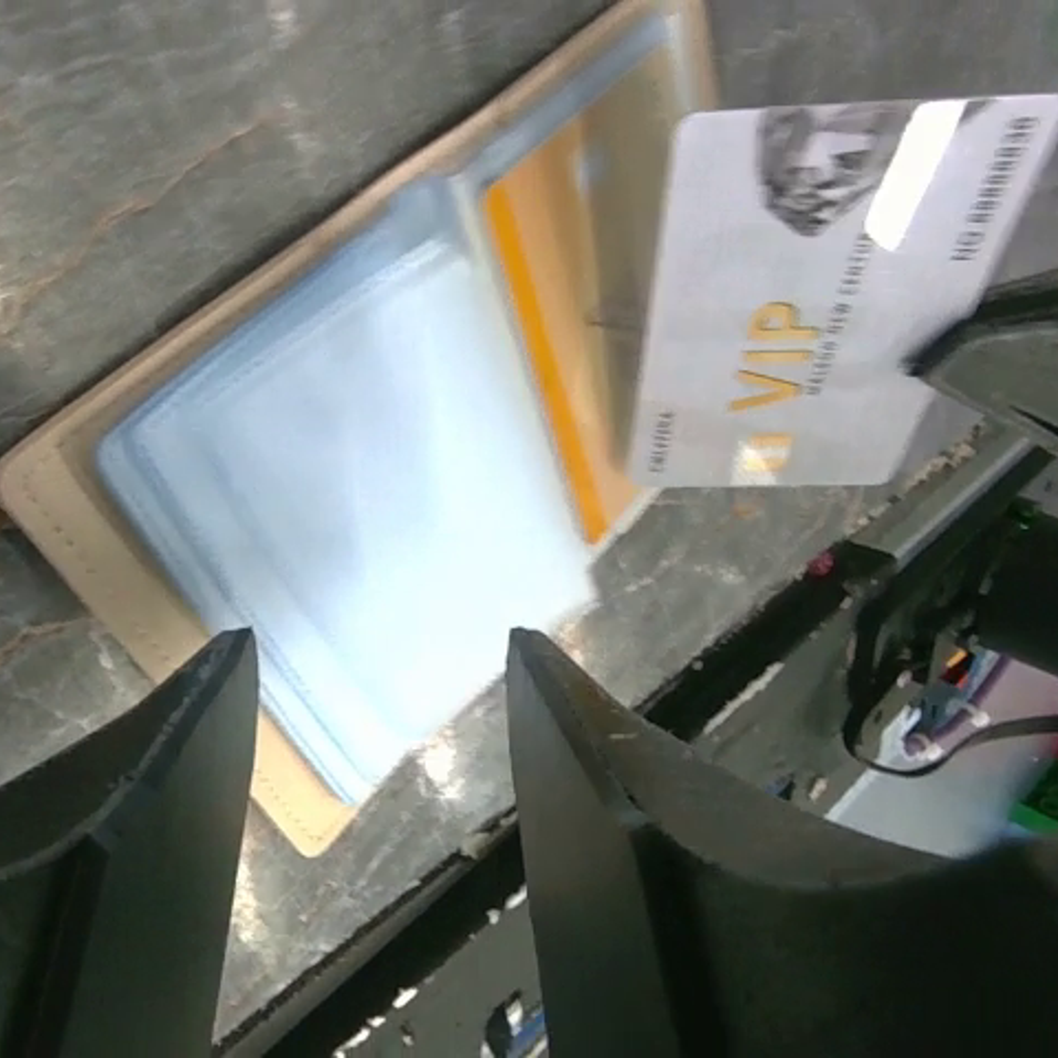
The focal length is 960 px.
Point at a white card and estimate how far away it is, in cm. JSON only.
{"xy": [840, 210], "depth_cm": 14.8}
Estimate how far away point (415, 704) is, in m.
0.191
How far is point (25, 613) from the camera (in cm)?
14.0
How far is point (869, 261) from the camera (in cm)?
15.4
